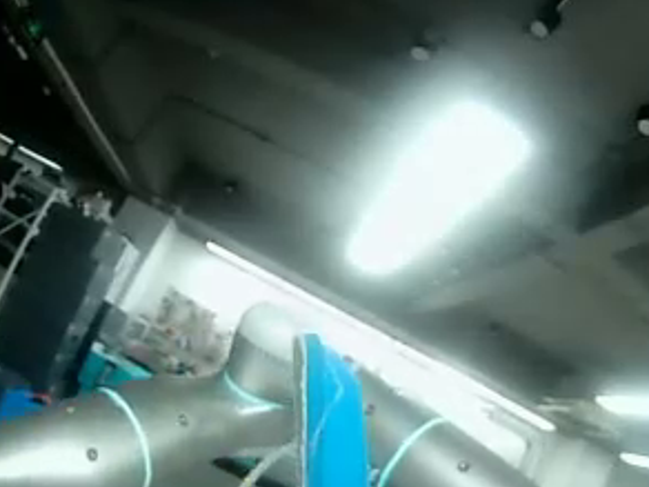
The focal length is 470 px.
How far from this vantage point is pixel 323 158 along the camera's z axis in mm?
4236

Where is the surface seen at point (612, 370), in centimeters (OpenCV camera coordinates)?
(333.3, 134.3, 455.6)

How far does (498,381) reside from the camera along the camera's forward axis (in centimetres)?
564.8

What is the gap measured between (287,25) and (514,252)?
7.940ft

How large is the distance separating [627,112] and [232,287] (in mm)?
5208

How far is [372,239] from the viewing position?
11.496 feet

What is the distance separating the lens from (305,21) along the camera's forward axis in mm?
2759

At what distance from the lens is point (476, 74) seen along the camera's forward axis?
247.3 centimetres

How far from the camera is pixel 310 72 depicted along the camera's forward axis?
298.9 cm

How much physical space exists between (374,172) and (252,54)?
1.496 meters

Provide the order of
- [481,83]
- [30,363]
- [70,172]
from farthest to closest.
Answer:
[70,172]
[481,83]
[30,363]

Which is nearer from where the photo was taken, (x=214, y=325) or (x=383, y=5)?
(x=383, y=5)

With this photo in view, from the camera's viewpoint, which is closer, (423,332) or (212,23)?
(212,23)

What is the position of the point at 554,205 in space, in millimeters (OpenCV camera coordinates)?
(1570, -308, 2970)

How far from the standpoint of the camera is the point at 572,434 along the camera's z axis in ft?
19.228

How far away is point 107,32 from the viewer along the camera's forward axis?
342.6cm

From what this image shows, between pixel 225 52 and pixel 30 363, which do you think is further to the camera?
pixel 225 52

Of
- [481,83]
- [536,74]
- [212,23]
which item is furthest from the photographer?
[212,23]

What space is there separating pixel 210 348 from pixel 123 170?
8.488 ft

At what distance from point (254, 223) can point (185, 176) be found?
120.7 cm

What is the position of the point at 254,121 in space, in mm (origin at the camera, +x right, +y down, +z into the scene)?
(-643, -1144, 4234)

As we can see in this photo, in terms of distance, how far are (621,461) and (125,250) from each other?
734.4cm

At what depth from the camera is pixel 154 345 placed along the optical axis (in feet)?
19.080
